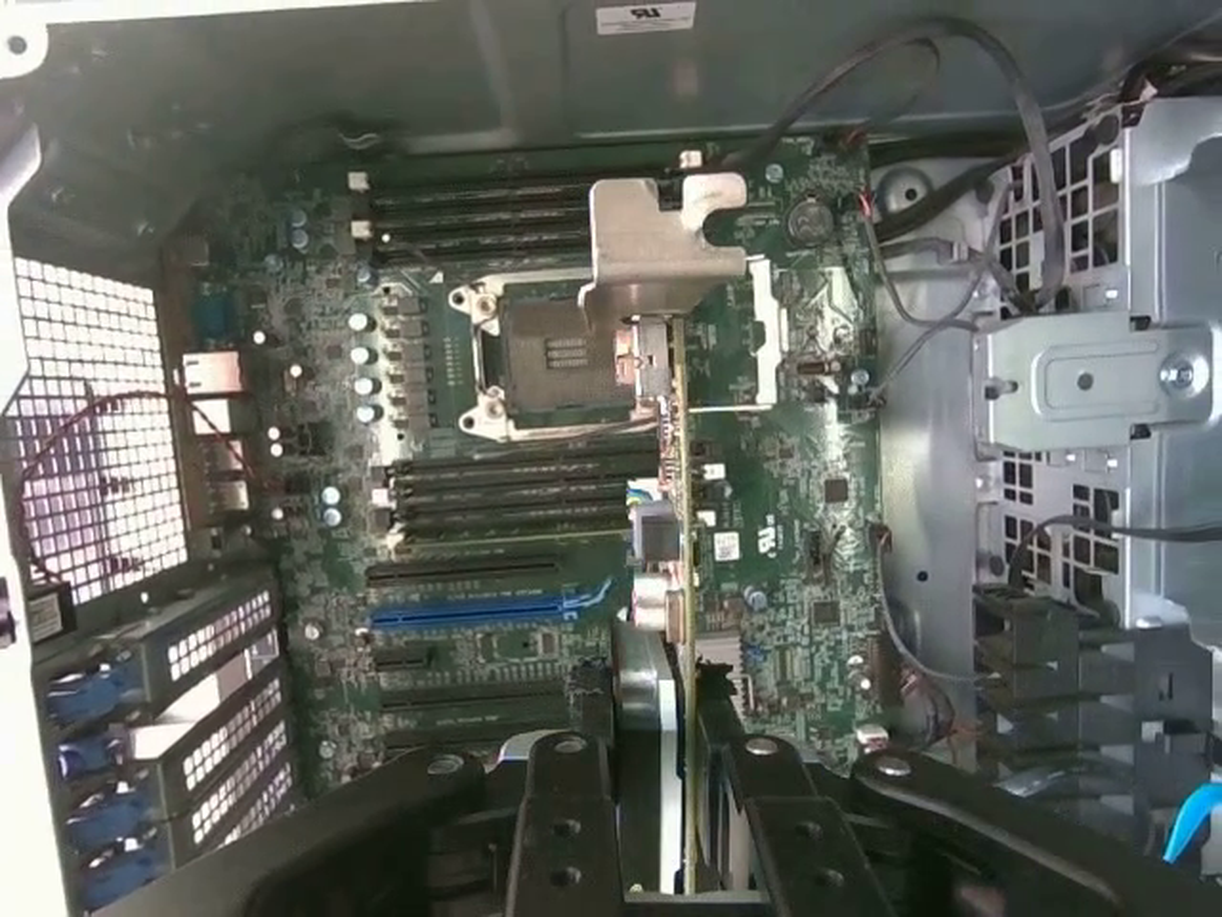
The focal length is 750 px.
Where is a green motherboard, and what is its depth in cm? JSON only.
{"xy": [455, 564], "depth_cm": 34.5}
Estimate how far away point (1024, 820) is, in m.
0.086
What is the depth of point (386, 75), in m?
0.261
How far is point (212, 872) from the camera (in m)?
0.077
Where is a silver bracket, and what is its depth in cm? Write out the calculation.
Position in the image: (1062, 381)
Endpoints: (1090, 314), (1100, 446)
Apparent span = √((1100 - 1090)² + (446 - 314)²) = 132 px
True span ≈ 4.8 cm
Distance = focal length · true span / apparent span = 750 · 4.8 / 132 = 27.3 cm
